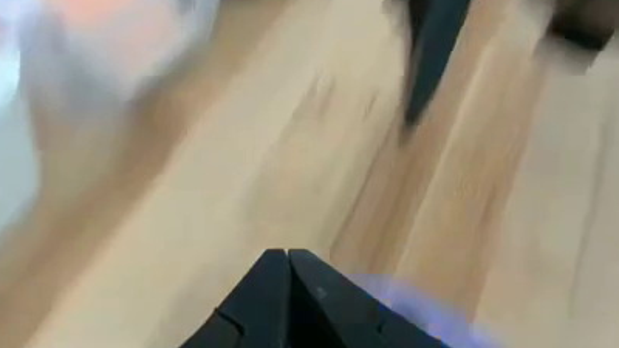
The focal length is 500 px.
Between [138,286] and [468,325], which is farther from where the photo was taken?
[468,325]

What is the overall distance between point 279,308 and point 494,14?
37.1cm

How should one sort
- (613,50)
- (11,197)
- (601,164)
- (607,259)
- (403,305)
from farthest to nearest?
(613,50) > (601,164) > (607,259) > (403,305) > (11,197)

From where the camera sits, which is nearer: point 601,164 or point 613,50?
point 601,164

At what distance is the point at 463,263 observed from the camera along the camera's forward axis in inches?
10.75

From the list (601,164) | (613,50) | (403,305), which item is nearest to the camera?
(403,305)

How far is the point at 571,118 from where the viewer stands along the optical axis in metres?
0.347

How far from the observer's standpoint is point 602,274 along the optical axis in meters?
0.288

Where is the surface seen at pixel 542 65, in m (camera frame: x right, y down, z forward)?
(0.159, -0.075, 0.370)

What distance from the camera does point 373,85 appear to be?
328mm

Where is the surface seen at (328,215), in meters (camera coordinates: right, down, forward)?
(0.009, 0.022, 0.271)

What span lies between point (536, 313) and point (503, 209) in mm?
59

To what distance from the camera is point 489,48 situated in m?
0.369

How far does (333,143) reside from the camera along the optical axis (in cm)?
29.7

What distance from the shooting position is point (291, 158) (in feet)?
0.938

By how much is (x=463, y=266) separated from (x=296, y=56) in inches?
6.42

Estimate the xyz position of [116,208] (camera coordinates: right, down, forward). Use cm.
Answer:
(-9.9, 1.7, 24.7)

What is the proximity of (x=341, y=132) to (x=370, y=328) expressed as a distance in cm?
23.7

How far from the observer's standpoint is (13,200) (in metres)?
0.214

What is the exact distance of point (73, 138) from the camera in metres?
0.262

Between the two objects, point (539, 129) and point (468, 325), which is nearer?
point (468, 325)

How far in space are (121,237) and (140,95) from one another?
0.091 metres
